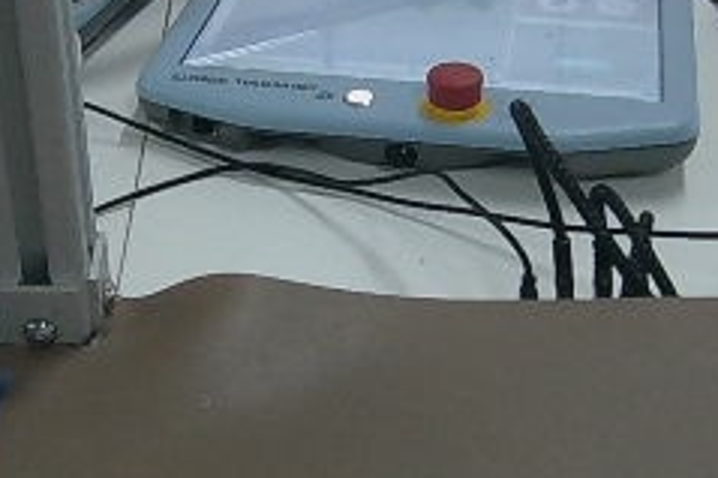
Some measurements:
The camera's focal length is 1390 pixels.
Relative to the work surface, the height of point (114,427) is 0.000 m.
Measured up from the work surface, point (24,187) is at 0.060 m.
